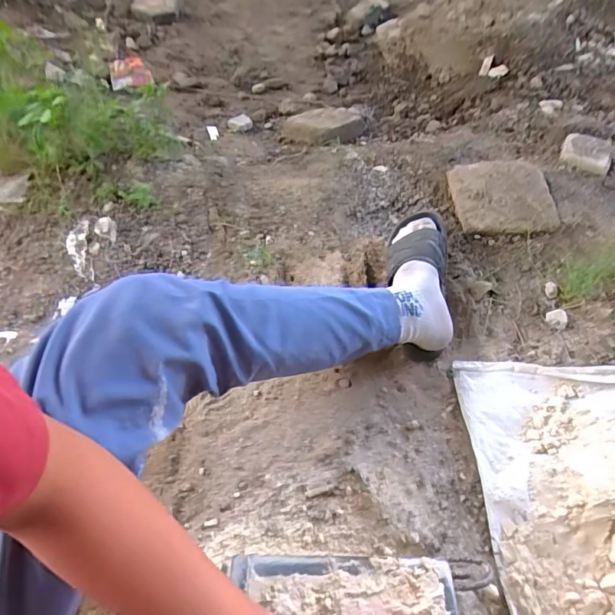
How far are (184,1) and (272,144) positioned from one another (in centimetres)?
109.0

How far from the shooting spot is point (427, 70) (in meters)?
1.782

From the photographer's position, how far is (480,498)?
0.635 metres

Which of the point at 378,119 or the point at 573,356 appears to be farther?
the point at 378,119

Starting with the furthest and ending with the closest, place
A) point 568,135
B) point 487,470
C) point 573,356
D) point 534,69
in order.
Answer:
1. point 534,69
2. point 568,135
3. point 573,356
4. point 487,470

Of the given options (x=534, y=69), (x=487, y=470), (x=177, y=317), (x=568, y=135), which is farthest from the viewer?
(x=534, y=69)

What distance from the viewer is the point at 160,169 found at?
1008mm

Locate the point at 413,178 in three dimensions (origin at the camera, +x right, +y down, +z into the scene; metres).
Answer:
(0.259, -0.315, 1.080)

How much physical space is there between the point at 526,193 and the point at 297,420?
688 millimetres

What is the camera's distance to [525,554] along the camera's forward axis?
1.917 ft

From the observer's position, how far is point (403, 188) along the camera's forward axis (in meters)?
1.065

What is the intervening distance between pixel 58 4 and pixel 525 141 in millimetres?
1731

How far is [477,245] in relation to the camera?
0.916 meters

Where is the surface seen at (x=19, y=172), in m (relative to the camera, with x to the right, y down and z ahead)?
(-0.653, -0.306, 1.000)

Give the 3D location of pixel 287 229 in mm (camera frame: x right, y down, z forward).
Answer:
(-41, -164, 931)

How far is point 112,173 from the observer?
0.986 metres

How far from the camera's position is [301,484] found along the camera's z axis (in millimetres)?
652

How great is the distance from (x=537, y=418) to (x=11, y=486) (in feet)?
2.274

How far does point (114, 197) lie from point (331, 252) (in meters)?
0.475

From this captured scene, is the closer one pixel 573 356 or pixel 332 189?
pixel 573 356

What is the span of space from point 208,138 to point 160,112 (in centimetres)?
39.8

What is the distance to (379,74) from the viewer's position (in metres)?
2.028

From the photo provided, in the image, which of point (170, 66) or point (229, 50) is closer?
point (170, 66)
